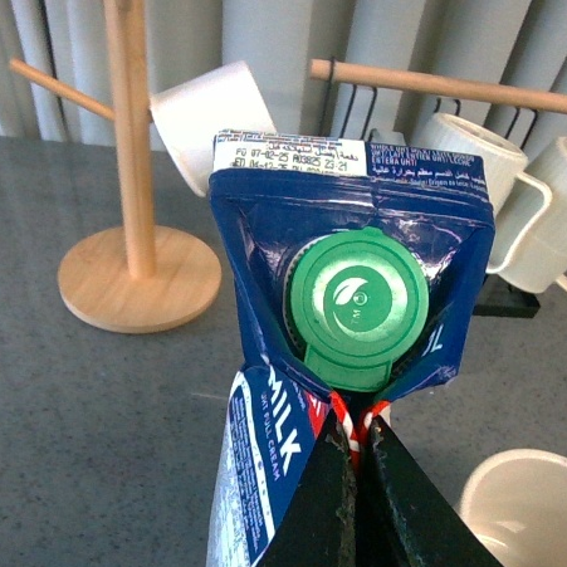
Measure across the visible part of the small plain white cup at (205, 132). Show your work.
Physical span ≈ 6.8 cm
Opposite edges: (167, 150), (265, 105)
Span in pixels = √((265 - 167)² + (150 - 105)²) = 108 px
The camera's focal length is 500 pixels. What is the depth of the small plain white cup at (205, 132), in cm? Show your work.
Depth = focal length × physical span / span in pixels = 500 × 6.8 / 108 = 31.5 cm
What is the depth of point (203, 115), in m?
0.311
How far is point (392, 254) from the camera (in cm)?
10.9
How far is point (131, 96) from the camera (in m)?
0.304
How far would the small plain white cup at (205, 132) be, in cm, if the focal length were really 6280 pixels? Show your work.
Depth = focal length × physical span / span in pixels = 6280 × 6.8 / 108 = 395.4 cm
